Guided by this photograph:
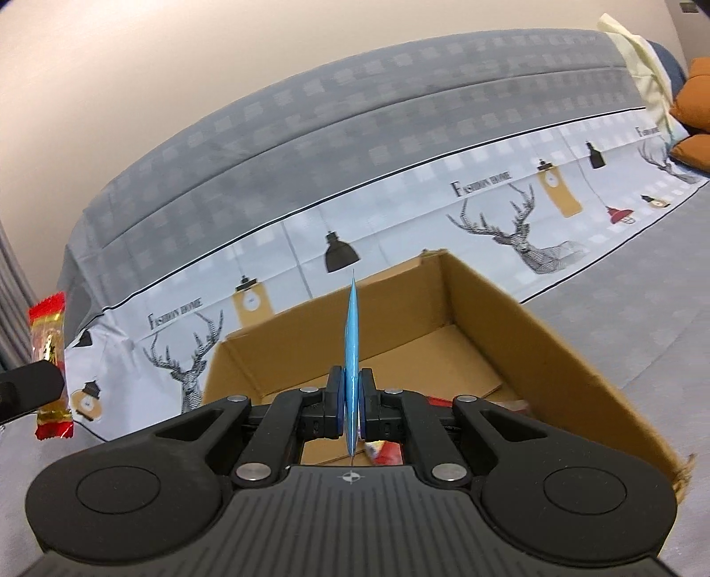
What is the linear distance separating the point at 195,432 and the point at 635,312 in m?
0.468

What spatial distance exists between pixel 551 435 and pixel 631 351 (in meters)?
0.340

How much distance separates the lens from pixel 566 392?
0.189 m

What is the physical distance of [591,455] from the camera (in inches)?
2.04

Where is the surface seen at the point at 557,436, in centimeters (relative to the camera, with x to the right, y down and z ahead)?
(4.7, 3.2, 6.2)

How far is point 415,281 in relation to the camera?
369mm

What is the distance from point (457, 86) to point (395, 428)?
652mm

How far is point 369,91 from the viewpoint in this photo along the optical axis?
0.521 m

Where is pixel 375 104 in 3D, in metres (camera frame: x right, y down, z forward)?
(0.038, -0.350, 0.526)

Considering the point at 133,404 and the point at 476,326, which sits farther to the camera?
the point at 133,404

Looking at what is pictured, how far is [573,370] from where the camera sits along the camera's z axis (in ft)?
0.568

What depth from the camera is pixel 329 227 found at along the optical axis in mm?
546

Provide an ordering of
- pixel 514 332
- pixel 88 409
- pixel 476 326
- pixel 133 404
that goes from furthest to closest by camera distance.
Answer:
pixel 133 404, pixel 88 409, pixel 476 326, pixel 514 332

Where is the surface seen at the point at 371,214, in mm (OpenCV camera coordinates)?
(29, -139, 546)

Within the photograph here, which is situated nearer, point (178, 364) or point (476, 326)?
point (476, 326)

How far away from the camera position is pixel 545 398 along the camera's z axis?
22.2cm

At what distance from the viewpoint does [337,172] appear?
54.5 centimetres

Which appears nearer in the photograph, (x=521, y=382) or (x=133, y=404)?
(x=521, y=382)

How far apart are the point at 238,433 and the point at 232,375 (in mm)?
296

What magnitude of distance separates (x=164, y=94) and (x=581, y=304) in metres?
0.928

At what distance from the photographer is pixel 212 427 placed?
0.236ft

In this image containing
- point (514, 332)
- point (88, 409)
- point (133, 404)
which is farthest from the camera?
point (133, 404)

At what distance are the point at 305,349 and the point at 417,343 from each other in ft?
0.441
